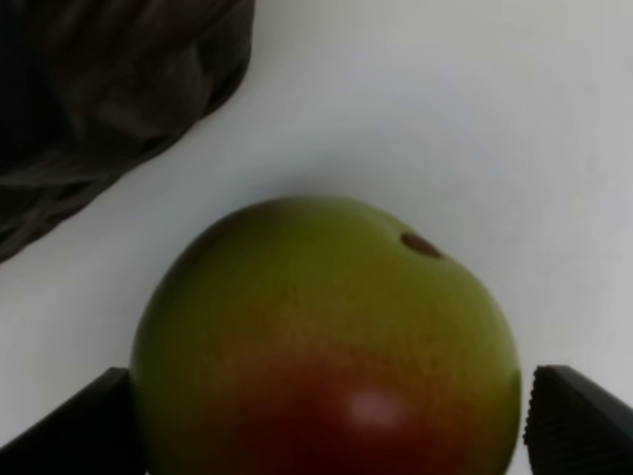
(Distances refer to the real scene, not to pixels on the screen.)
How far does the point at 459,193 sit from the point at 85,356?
0.327 feet

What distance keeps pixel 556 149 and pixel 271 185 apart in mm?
69

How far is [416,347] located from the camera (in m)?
0.084

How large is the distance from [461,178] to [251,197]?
51 millimetres

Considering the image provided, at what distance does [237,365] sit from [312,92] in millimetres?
85

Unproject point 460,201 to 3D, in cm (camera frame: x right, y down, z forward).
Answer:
(3.3, -1.0, 14.5)

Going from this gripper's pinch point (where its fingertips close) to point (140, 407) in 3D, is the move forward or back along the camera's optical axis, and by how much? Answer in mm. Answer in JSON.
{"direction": "back", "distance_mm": 30}

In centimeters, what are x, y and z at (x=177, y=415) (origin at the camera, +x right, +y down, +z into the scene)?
(-2.1, 2.5, 8.6)

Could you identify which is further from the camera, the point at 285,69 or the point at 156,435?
the point at 285,69

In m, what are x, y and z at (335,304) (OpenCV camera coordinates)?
(0.002, 0.009, 0.084)

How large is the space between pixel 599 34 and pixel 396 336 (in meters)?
0.104

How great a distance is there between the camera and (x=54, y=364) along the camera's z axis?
0.149 metres

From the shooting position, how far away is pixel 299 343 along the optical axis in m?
0.082

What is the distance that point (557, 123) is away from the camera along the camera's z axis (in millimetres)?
144

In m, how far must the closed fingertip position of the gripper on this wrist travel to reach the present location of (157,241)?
0.059

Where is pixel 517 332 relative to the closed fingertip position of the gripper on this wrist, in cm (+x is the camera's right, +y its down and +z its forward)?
(4.3, -0.8, 2.0)

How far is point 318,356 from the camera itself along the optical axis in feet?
0.267

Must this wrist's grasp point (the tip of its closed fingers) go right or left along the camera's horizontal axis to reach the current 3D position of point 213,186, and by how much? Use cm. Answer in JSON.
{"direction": "left", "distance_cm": 3.1}

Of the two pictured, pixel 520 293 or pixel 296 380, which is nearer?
pixel 296 380

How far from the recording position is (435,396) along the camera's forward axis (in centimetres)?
8.3

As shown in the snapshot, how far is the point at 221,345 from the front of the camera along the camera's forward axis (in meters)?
0.084

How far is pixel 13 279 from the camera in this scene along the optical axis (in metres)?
0.150

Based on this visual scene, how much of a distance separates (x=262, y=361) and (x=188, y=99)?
0.151 ft

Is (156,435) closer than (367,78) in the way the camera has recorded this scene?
Yes

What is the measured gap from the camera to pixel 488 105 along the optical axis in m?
0.145
